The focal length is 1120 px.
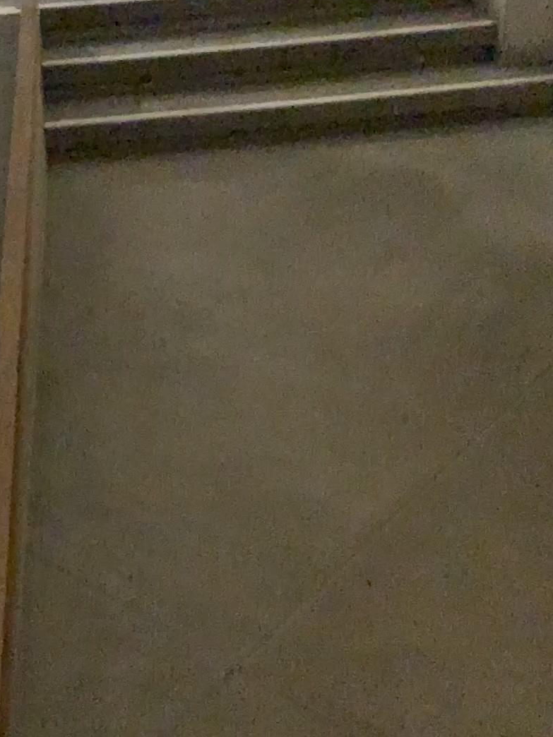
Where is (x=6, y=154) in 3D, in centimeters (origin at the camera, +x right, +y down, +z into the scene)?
(-85, -67, 347)

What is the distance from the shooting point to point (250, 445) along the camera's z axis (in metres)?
2.58

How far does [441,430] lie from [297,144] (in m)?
1.97

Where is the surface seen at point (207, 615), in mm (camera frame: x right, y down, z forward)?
(-129, 464, 2099)

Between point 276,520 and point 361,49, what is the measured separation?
9.51ft

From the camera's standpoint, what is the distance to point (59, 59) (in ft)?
14.7

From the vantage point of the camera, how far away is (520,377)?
111 inches

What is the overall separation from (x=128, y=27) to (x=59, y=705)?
340cm

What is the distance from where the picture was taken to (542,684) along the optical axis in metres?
1.94

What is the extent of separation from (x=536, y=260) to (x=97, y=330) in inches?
51.7

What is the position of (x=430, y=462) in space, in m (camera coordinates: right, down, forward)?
(0.34, 0.21, 2.52)

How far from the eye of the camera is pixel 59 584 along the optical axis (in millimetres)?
2192

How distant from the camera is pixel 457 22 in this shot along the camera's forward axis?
4.65 meters

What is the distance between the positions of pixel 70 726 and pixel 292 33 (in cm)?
345

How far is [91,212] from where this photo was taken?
3.79 meters

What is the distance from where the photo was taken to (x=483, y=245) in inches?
137

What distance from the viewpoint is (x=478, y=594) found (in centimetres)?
215
